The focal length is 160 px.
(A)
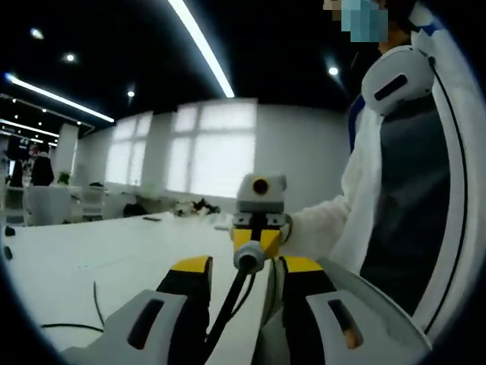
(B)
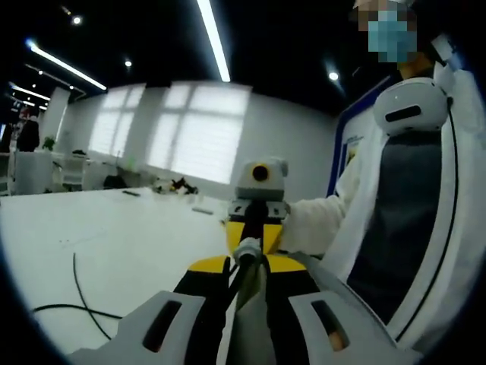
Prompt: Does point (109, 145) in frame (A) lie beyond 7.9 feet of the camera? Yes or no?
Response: Yes.

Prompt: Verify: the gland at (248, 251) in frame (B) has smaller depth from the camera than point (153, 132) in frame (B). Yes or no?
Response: Yes.

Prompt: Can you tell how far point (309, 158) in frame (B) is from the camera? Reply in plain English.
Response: The camera depth at point (309, 158) in frame (B) is 8.2 feet.

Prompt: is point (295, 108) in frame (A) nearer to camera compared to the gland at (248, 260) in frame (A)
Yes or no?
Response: No.

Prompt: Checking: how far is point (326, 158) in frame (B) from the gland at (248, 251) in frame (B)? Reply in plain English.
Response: The distance separating point (326, 158) in frame (B) and the gland at (248, 251) in frame (B) is roughly 9.2 feet.

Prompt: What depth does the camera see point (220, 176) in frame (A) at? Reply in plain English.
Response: In camera coordinates, point (220, 176) in frame (A) has a depth of 8.5 feet.

